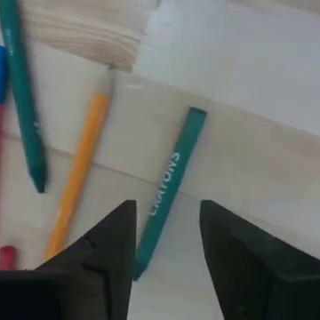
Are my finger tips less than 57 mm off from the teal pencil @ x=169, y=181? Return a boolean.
True
